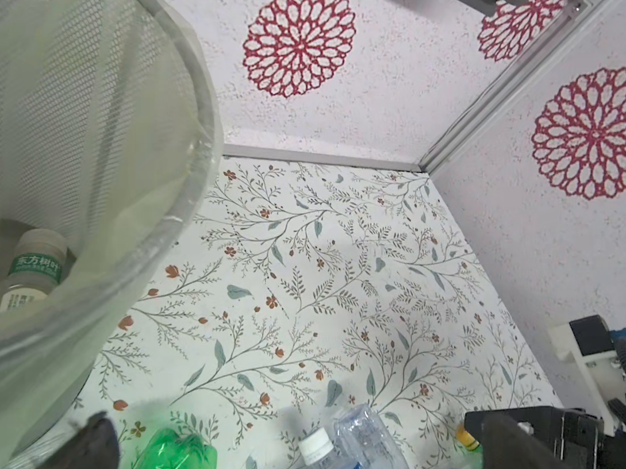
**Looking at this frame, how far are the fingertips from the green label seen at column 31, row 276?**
34 cm

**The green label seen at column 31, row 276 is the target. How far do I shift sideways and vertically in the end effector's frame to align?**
left 24 cm / down 10 cm

